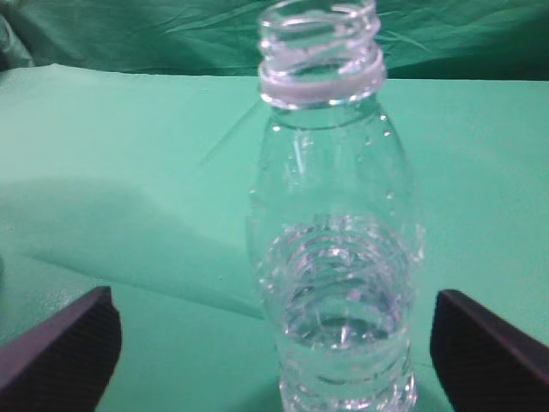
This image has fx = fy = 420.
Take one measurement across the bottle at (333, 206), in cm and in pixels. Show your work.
Real size ≈ 12.7 cm
Opposite edges: (251, 206), (416, 206)
Size in pixels = 416 - 251 = 165 px
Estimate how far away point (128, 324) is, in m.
0.266
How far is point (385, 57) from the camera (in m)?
0.507
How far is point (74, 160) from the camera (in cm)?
45.7
